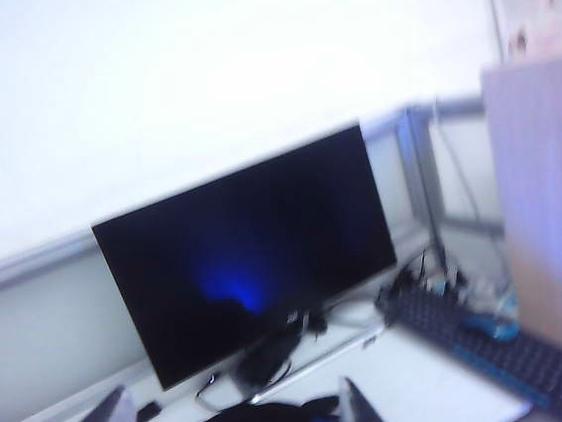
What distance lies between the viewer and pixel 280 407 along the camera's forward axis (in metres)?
0.70

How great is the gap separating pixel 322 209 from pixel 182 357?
373 mm

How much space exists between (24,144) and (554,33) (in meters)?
1.20

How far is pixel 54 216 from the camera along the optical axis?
796 millimetres

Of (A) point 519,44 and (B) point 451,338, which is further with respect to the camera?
(A) point 519,44

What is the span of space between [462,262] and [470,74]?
0.45 metres

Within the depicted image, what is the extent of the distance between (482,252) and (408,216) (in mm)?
195

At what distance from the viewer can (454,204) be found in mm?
1065

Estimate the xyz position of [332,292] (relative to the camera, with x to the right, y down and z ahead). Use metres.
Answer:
(0.104, 0.164, 0.908)

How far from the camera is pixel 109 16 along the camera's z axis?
781mm

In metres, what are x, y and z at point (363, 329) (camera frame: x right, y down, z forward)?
(0.170, 0.243, 0.929)

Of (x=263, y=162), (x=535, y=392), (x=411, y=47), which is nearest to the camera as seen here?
(x=535, y=392)

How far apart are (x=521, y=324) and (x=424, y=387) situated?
0.27 metres

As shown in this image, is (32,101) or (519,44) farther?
(519,44)

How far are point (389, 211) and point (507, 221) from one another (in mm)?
332

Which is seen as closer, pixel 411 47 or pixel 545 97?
pixel 545 97

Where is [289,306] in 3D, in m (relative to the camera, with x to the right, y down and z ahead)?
(0.017, 0.185, 0.873)

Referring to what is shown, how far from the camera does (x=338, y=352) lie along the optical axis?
0.88 meters

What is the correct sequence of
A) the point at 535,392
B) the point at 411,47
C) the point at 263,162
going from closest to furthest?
the point at 535,392 < the point at 263,162 < the point at 411,47

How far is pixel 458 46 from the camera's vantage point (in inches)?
42.12

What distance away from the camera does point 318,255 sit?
88.0cm

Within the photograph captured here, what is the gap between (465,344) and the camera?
772mm

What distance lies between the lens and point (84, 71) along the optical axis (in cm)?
78.0
